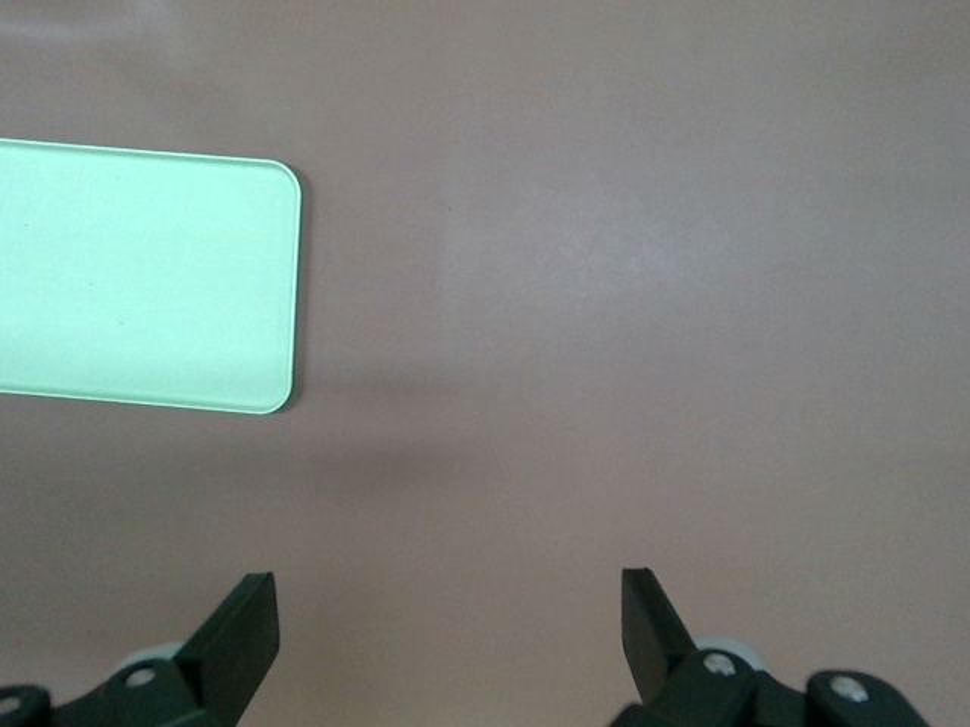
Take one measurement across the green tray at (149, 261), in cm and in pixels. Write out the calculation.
True span ~ 26.8 cm
Edge pixels: (135, 402), (154, 151)
Apparent span = sqrt((154 - 135)**2 + (402 - 151)**2) = 252 px
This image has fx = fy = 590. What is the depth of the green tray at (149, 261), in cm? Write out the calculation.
Distance from the camera = focal length * true span / apparent span = 590 * 26.8 / 252 = 62.7 cm
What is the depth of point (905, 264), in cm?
60.4
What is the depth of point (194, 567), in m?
0.657
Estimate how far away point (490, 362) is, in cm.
62.5
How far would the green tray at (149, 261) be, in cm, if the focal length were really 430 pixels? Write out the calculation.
Distance from the camera = focal length * true span / apparent span = 430 * 26.8 / 252 = 45.7 cm
